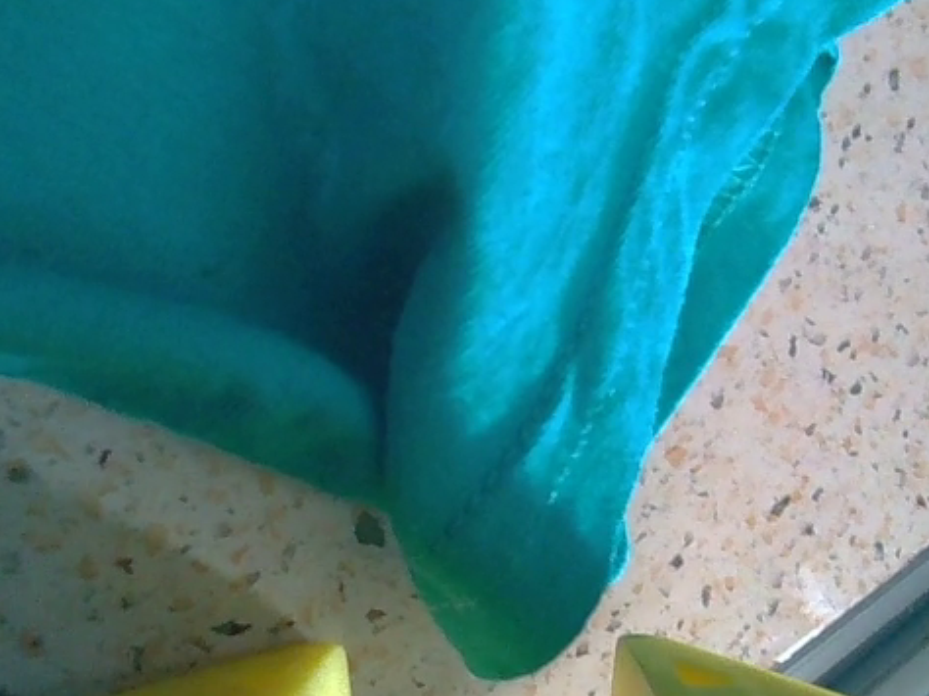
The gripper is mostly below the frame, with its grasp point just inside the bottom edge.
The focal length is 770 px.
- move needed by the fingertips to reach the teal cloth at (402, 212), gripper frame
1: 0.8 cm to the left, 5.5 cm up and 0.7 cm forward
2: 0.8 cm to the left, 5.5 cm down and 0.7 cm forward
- 1
